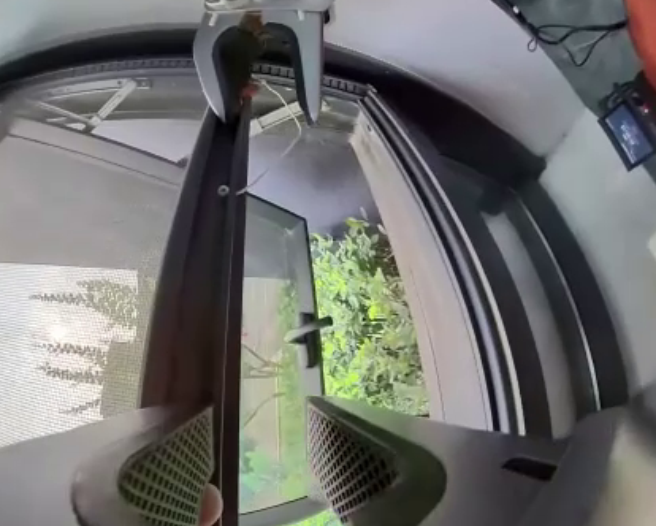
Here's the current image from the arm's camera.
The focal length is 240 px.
(1) Compute the depth of the bar at pixel [219, 287] in camera coordinates. Measure in centimetres. Number only.
Solution: 10.5
(2) Is the surface at [190, 198] at a shallower depth than the surface at [336, 230]?
Solution: yes
(3) Could you estimate how far the surface at [238, 75] is from the camera? Measure in centimetres. Number only.
Solution: 18.7
(4) If I'm looking through this camera, how far away is the surface at [404, 274]? Measure in centimetres. Number only.
Solution: 34.0
(5) what is distance of the surface at [141, 80] to the camera
Measure in centimetres. Number only.
Solution: 27.5
(6) How far off is the surface at [198, 252] from whoever took this picture? Measure in centimetres. Number only.
Solution: 10.8
